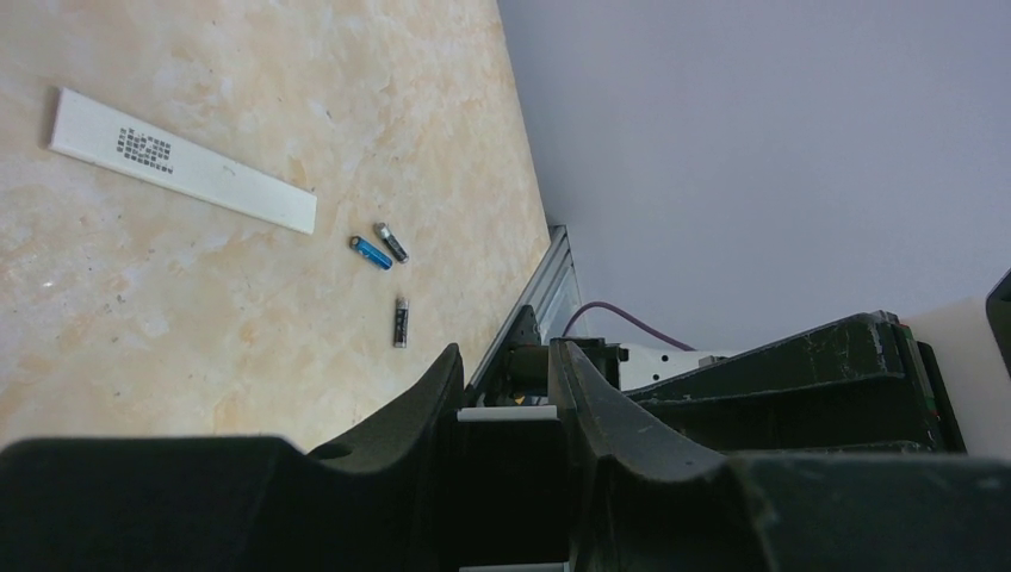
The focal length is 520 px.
The true length of the white strip @ (173,163), not its pixel size, is 146 mm.
Of the white strip @ (173,163) and the blue battery @ (363,247), the one sitting further away is the blue battery.
